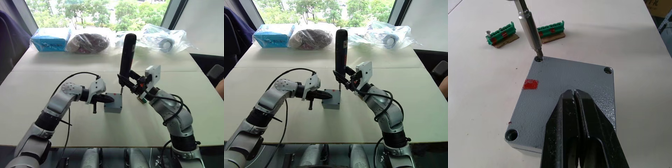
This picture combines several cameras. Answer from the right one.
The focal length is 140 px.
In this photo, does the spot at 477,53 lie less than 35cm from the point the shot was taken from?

yes

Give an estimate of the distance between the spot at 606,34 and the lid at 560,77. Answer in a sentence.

I get 17.5cm.

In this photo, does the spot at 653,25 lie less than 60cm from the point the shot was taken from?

yes

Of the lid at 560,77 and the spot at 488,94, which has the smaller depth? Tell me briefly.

The lid at 560,77.

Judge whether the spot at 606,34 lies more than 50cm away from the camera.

no

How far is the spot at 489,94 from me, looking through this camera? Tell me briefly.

Somewhere near 16.5cm.

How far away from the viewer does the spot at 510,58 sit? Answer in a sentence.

Its depth is about 20.1cm.

